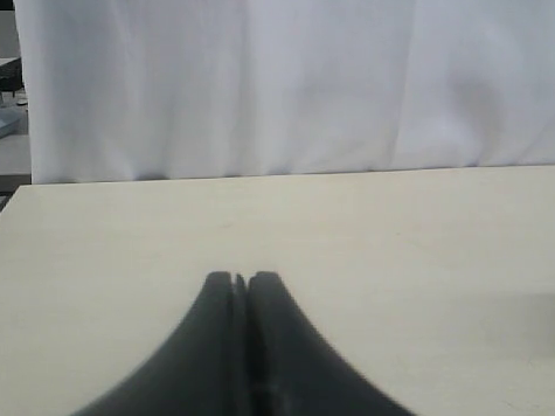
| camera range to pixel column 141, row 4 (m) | 0.604 |
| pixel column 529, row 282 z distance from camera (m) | 0.514 |
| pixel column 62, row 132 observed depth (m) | 0.669 |
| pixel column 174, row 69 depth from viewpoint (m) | 0.641 |
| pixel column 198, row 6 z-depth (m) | 0.610 |
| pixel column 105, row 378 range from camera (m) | 0.408 |
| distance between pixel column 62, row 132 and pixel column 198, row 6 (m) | 0.220 |
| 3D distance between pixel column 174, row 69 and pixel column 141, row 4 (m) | 0.077 |
